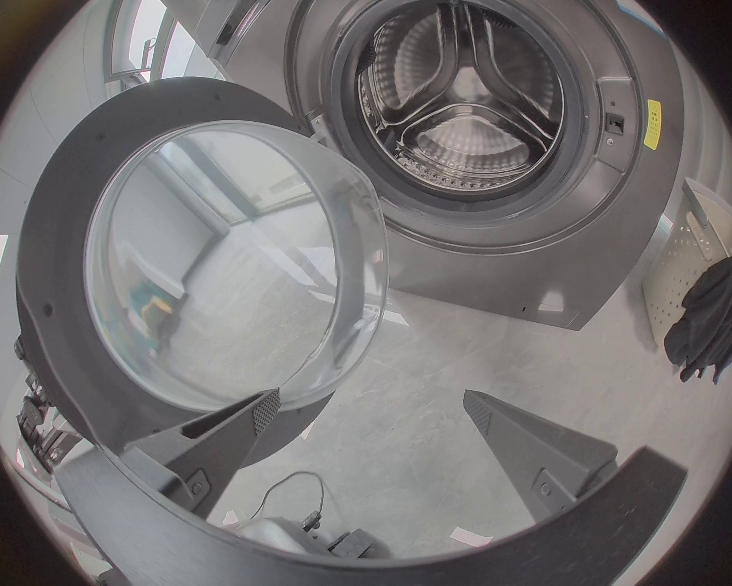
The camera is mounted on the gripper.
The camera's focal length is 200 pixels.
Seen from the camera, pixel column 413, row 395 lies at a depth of 0.472m.
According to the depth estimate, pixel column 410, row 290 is 0.602m from the camera.
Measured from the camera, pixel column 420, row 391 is 0.470m away.
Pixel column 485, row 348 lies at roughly 0.451m from the camera.
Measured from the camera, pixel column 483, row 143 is 0.374m away.
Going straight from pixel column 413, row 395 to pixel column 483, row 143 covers 0.659m.
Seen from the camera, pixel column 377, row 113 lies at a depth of 0.430m.
